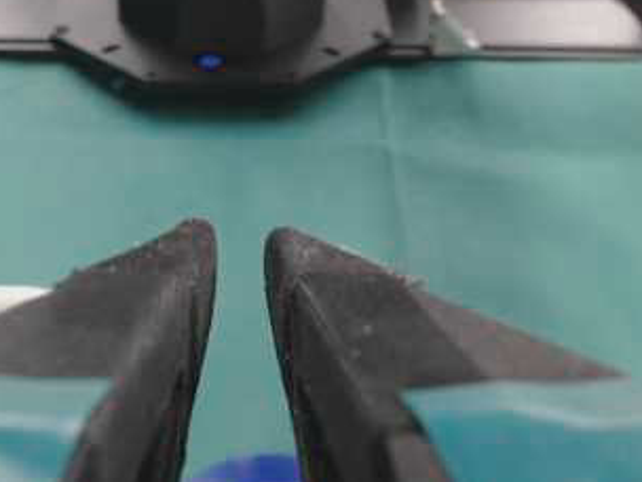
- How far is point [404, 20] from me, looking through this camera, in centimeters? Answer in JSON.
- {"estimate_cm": 88.3}
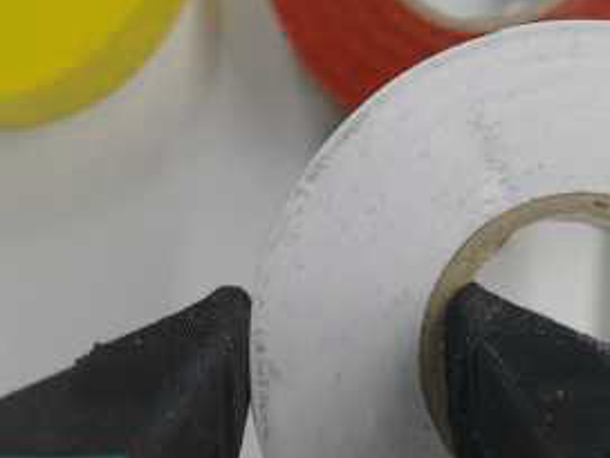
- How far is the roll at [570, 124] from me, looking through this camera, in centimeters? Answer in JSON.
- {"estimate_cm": 15.5}
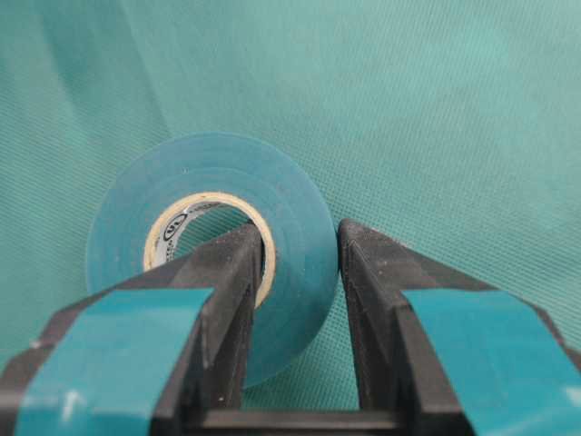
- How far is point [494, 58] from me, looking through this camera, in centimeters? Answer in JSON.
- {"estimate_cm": 18.9}
